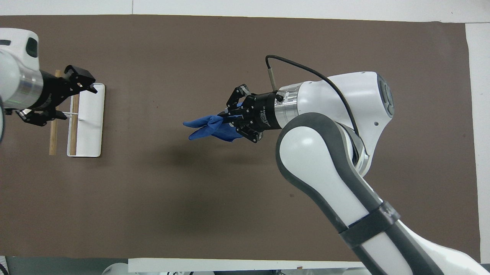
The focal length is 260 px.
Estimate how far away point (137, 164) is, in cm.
84.1
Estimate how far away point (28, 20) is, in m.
0.886
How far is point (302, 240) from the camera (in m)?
0.821
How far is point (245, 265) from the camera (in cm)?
82.0
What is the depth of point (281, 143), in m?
0.349
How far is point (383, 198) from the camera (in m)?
0.838
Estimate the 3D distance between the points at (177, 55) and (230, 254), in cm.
66.8
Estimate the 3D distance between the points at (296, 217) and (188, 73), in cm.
58.6
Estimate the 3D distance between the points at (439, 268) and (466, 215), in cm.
77.0
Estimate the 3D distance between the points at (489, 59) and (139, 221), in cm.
126.0
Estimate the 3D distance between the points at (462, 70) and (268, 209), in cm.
79.6
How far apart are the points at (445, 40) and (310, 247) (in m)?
0.817
